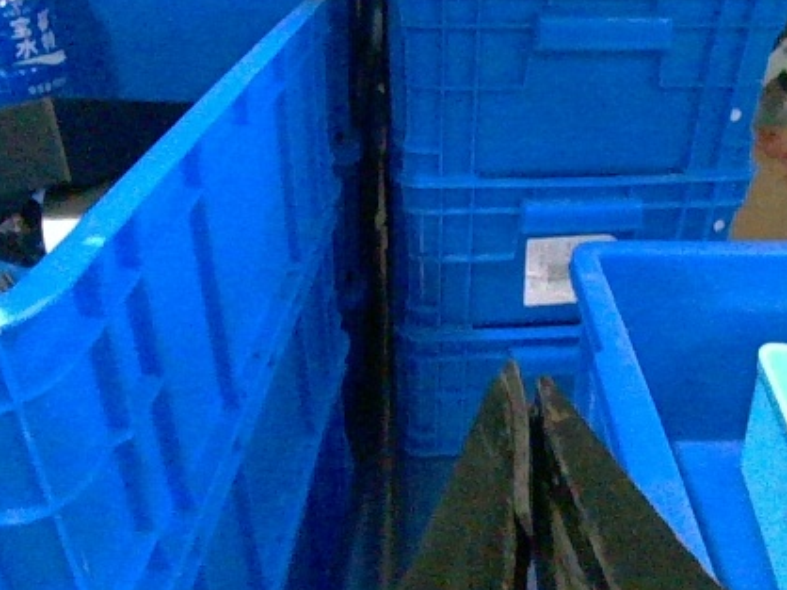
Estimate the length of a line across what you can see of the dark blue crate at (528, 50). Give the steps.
Real size ≈ 30.7 cm
Edges: (388, 44), (764, 62)
Apparent size = √((764 - 388)² + (62 - 44)²) = 376 px
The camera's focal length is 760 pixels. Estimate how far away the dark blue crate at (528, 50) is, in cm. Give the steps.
Distance = focal length × real size / apparent size = 760 × 30.7 / 376 = 62.1 cm
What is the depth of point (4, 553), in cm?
24.8
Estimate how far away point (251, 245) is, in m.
0.420
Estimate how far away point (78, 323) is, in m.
0.235
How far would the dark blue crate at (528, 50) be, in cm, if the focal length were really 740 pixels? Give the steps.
Distance = focal length × real size / apparent size = 740 × 30.7 / 376 = 60.4 cm
